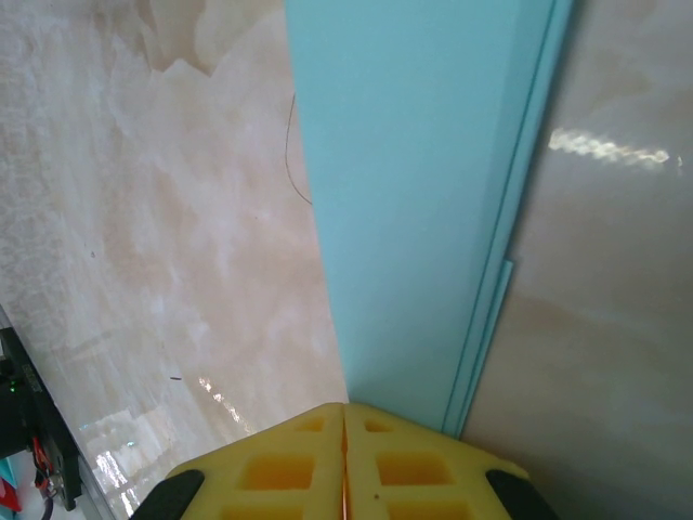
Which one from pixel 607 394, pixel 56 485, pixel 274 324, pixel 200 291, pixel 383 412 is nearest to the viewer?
pixel 607 394

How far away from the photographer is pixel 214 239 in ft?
0.389

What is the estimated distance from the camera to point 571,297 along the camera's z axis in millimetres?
58

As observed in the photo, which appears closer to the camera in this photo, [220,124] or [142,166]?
[220,124]

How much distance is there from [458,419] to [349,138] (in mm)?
54

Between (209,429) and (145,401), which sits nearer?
(209,429)

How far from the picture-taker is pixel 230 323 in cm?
12.1

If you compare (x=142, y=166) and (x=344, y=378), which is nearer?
(x=344, y=378)

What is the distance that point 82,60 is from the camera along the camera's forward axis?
0.160 m

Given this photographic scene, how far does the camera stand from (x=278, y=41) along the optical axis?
87 mm

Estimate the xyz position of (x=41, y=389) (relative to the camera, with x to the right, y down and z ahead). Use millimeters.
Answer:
(-251, 103, 347)

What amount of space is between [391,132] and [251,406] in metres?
0.088

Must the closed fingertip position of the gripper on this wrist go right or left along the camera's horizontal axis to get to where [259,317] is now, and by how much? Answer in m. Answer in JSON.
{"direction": "left", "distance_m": 0.023}

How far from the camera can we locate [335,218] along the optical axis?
0.276ft

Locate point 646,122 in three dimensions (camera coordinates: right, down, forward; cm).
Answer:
(3.5, -1.7, 4.9)

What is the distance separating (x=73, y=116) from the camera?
0.179 m

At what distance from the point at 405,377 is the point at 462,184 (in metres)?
0.037

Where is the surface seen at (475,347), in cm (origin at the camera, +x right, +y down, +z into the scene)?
(2.1, 1.3, 6.9)

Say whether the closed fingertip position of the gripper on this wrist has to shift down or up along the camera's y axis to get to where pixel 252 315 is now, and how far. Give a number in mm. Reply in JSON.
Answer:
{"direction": "up", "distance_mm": 22}

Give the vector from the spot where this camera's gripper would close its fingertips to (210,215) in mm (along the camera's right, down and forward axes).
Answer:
(-38, -49, 25)

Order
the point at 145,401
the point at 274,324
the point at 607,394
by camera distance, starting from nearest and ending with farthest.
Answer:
the point at 607,394, the point at 274,324, the point at 145,401

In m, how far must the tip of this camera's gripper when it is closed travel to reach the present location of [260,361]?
0.033

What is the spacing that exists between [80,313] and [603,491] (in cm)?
24.5

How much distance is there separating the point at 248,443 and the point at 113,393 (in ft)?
0.584

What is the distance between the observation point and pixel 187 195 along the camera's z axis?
0.408 ft

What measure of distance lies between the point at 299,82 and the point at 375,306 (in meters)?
0.047

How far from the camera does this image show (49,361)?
0.311 meters
